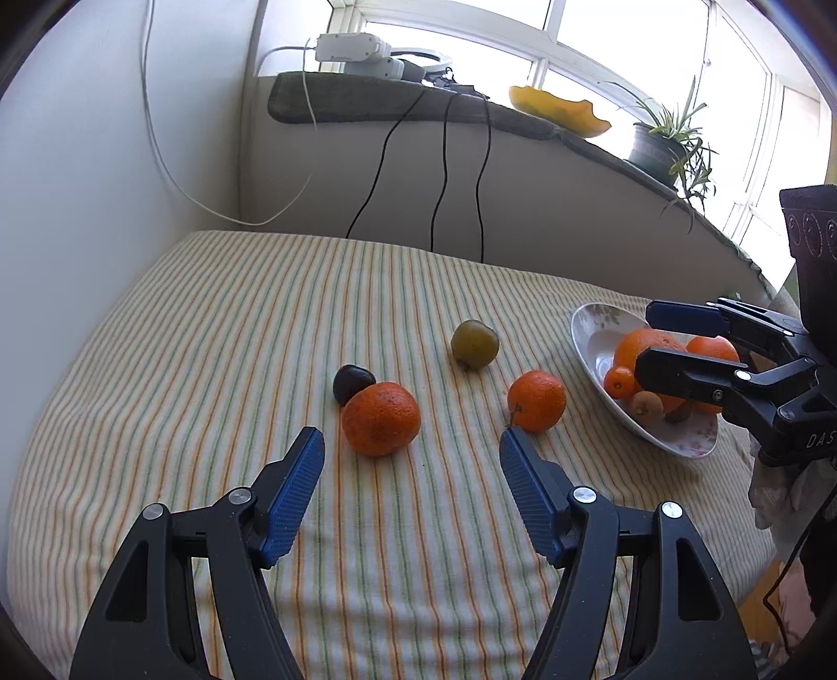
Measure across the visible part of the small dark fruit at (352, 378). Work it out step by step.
Real size ≈ 2.3 cm
Endpoints: (333, 393), (366, 369)
Size in the image = sqrt((366 - 333)^2 + (393 - 369)^2) = 41 px
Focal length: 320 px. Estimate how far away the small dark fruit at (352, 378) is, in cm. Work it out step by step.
Distance = focal length * real size / size in the image = 320 * 2.3 / 41 = 18.0 cm
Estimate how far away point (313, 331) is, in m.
0.21
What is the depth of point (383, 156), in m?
0.38
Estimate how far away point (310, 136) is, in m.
0.36
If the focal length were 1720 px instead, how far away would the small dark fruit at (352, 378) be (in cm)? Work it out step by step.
Distance = focal length * real size / size in the image = 1720 * 2.3 / 41 = 96.5 cm
